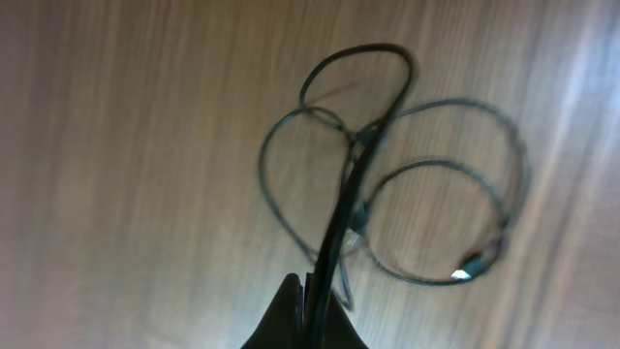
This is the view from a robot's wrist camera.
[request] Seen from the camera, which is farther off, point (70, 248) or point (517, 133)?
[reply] point (70, 248)
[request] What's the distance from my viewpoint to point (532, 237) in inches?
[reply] approximately 9.6 inches
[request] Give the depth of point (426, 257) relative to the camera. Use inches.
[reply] approximately 10.5 inches
